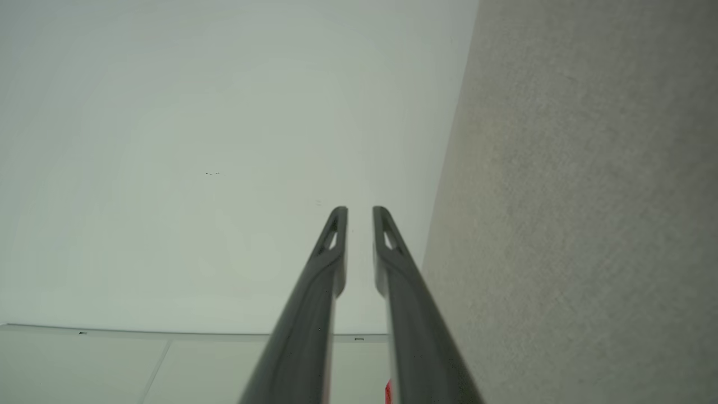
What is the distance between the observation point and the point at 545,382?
0.592 ft

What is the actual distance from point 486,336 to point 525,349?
0.06 metres

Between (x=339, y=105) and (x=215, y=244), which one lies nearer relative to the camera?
(x=339, y=105)

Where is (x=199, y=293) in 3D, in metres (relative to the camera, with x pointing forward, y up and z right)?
(0.905, -0.316, -0.526)

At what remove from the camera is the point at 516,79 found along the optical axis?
0.678 ft

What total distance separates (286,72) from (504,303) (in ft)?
1.71

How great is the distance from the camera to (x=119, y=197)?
695 mm

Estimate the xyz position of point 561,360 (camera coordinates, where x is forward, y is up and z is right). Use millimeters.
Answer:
(166, -102, 129)

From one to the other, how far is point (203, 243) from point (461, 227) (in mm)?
736

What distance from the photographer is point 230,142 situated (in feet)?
2.03

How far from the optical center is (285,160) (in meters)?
0.64

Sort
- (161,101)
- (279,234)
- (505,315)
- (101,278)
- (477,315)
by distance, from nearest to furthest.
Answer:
(505,315), (477,315), (161,101), (279,234), (101,278)

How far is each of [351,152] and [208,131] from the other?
318 mm

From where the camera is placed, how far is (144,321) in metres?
1.01

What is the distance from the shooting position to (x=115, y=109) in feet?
1.88

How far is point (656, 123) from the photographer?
4.39 inches

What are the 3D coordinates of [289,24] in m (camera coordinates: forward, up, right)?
(0.487, 0.311, -0.121)

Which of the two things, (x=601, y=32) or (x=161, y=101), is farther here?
(x=161, y=101)

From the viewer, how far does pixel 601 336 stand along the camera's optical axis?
0.460ft

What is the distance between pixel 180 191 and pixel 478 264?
0.71 metres

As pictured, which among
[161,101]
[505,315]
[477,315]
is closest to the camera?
[505,315]

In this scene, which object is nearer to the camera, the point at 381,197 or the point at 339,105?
the point at 339,105

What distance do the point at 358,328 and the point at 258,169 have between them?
28.45 inches
